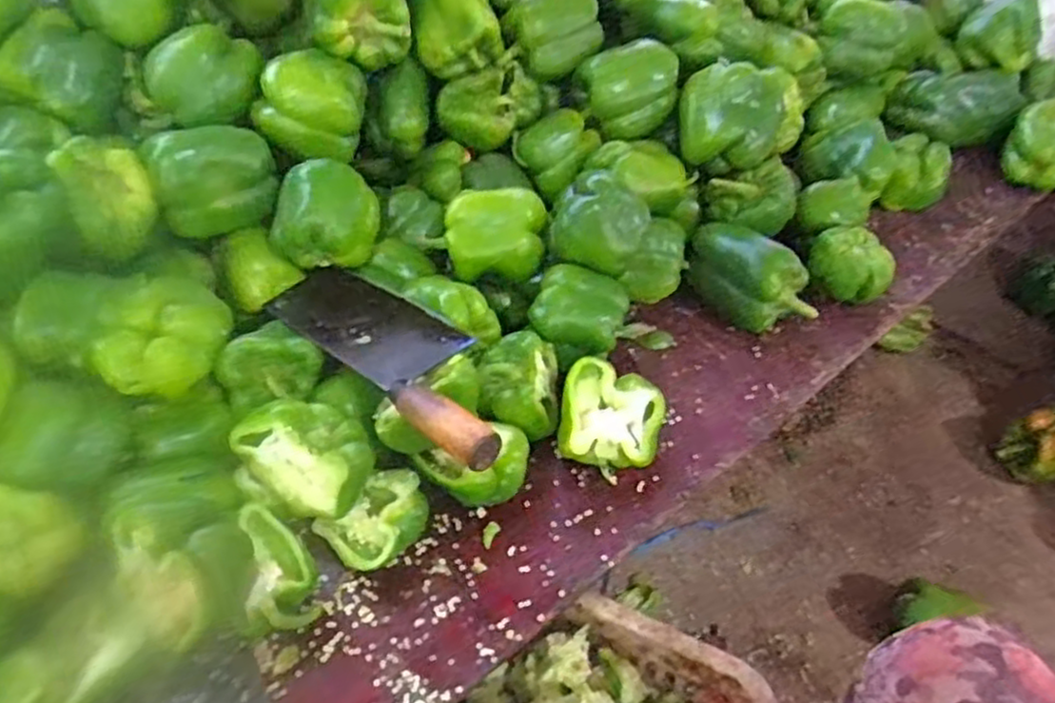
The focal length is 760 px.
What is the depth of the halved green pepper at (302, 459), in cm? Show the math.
Edge pixels: (249, 412), (351, 506)
True span ≈ 11.0 cm
Span in pixels = √((351 − 249)² + (506 − 412)²) = 139 px
Distance from the camera = focal length × true span ÷ span in pixels = 760 × 11.0 ÷ 139 = 60.1 cm
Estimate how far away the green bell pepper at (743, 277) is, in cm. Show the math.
Edge pixels: (690, 254), (818, 314)
True span ≈ 14.4 cm
Span in pixels = √((818 − 690)² + (314 − 254)²) = 141 px
Distance from the camera = focal length × true span ÷ span in pixels = 760 × 14.4 ÷ 141 = 77.6 cm
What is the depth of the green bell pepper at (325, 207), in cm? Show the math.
Edge pixels: (270, 225), (381, 224)
True span ≈ 10.0 cm
Span in pixels = √((381 − 270)² + (225 − 224)²) = 111 px
Distance from the camera = focal length × true span ÷ span in pixels = 760 × 10.0 ÷ 111 = 68.5 cm
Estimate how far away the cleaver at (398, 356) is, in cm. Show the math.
Edge pixels: (288, 288), (499, 457)
True span ≈ 21.6 cm
Span in pixels = √((499 − 288)² + (457 − 288)²) = 270 px
Distance from the camera = focal length × true span ÷ span in pixels = 760 × 21.6 ÷ 270 = 60.8 cm
